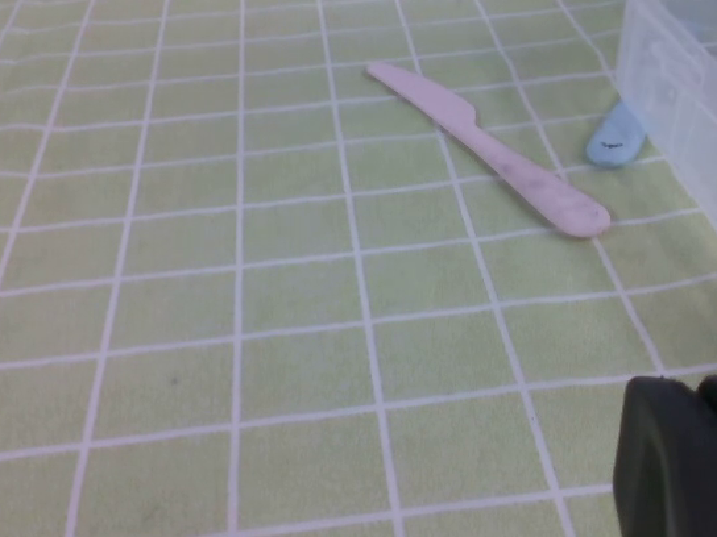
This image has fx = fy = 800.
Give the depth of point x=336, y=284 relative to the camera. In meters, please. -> 0.335m
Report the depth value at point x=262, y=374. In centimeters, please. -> 30.1cm
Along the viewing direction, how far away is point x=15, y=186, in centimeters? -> 40.9cm
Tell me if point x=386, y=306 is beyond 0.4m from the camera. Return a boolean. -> False
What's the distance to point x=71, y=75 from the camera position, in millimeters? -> 494mm
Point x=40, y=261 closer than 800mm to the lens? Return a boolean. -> True
